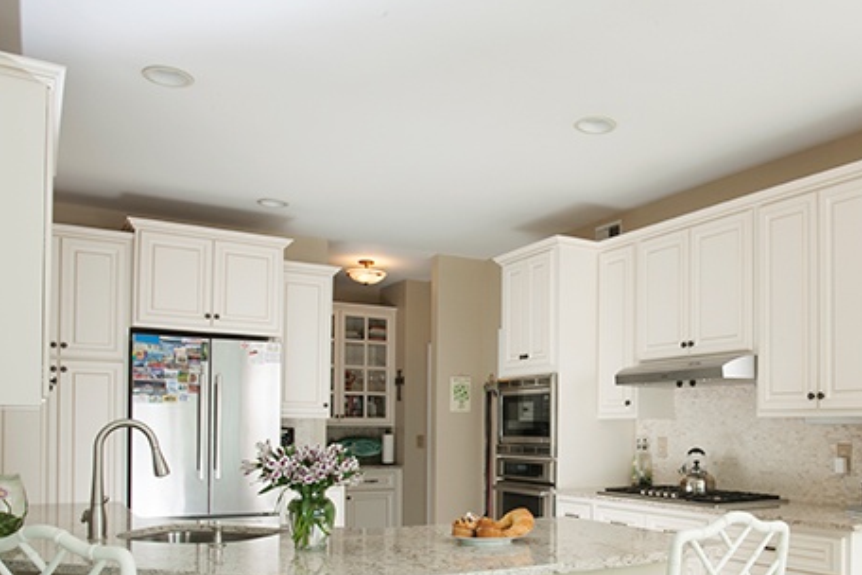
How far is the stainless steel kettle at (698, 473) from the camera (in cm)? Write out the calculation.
Endpoints: (696, 446), (697, 495)
Physical size ≈ 26.6 cm
Size in pixels = √((697 − 696)² + (495 − 446)²) = 49 px
Focal length ≈ 790 px
Distance = focal length × physical size ÷ size in pixels = 790 × 26.6 ÷ 49 = 428.9 cm
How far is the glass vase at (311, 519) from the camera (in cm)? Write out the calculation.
Endpoints: (313, 490), (313, 548)
Physical size ≈ 16.7 cm
Size in pixels = 548 − 490 = 58 px
Distance = focal length × physical size ÷ size in pixels = 790 × 16.7 ÷ 58 = 227.5 cm
